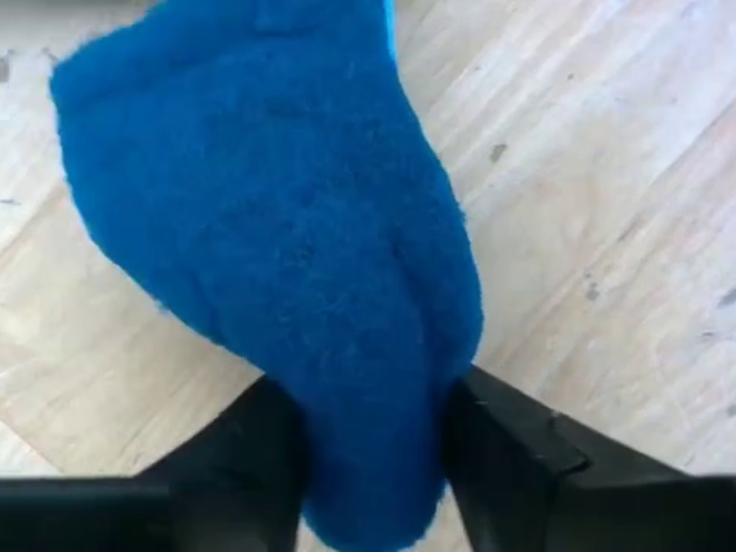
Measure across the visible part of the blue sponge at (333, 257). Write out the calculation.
Physical size: about 4.9 cm
Edges: (173, 311), (462, 215)
Size in the image = sqrt((462 - 173)^2 + (311 - 215)^2) = 305 px
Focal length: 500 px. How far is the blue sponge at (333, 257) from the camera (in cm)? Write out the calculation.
Depth = focal length * physical size / size in the image = 500 * 4.9 / 305 = 8.0 cm
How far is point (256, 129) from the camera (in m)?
0.074
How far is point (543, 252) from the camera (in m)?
0.102
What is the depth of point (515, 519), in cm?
6.8
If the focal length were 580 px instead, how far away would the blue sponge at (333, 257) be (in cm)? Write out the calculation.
Depth = focal length * physical size / size in the image = 580 * 4.9 / 305 = 9.3 cm
